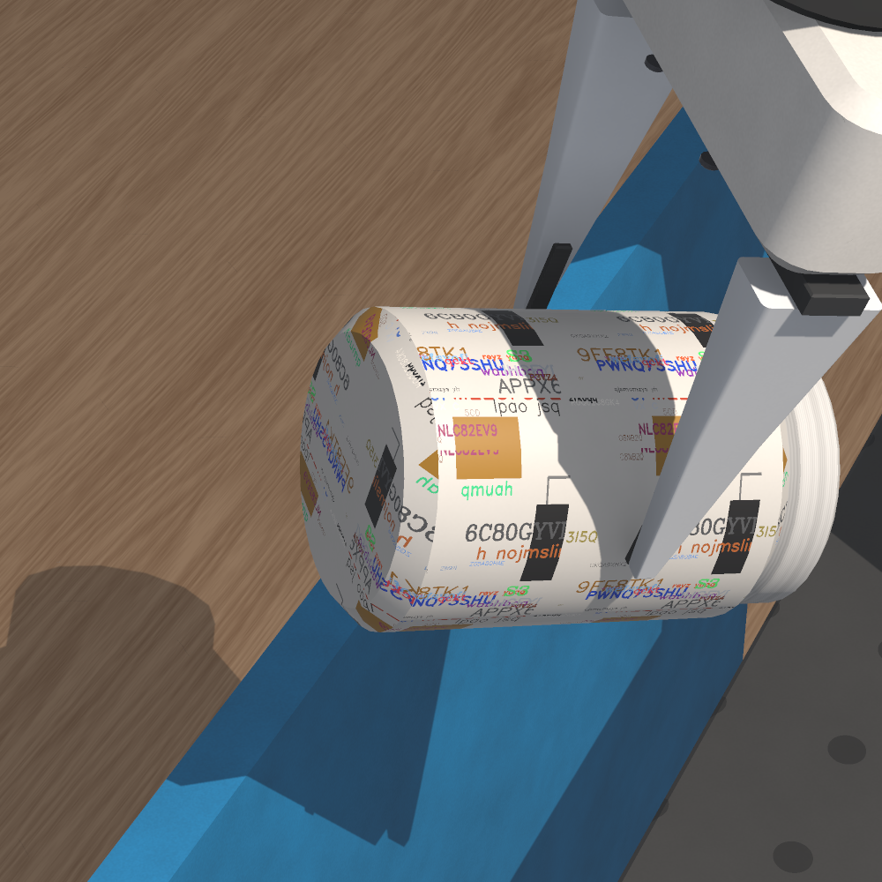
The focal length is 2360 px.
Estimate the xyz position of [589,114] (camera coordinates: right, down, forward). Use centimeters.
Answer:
(3.6, -7.9, 56.8)

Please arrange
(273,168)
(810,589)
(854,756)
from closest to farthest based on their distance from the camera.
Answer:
(854,756), (810,589), (273,168)

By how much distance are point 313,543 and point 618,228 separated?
0.298 metres

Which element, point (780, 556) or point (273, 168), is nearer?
point (780, 556)

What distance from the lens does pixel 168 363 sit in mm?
2216

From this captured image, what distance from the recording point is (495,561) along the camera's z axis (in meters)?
0.552

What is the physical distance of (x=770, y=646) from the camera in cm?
86.4

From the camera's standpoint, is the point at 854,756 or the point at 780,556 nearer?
the point at 780,556

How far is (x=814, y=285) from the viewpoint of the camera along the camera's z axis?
48.4 cm

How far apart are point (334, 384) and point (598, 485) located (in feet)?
0.237

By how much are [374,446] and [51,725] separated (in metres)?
1.376

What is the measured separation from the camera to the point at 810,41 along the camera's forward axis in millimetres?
468

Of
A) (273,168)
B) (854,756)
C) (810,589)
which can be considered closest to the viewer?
(854,756)

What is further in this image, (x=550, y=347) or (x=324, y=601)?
(x=324, y=601)

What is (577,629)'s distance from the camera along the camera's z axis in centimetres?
92.4

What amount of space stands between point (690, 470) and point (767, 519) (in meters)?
0.057

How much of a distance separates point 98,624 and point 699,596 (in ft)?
4.677

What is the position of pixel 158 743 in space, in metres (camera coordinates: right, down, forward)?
(-0.224, 0.240, 1.866)

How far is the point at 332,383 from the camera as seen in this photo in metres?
0.583

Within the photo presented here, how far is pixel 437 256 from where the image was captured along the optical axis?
232.9 cm

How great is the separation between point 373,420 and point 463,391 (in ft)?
0.083

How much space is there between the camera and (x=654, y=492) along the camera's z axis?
1.785ft

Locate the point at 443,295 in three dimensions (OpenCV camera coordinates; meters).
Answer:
(0.002, -0.140, 2.282)
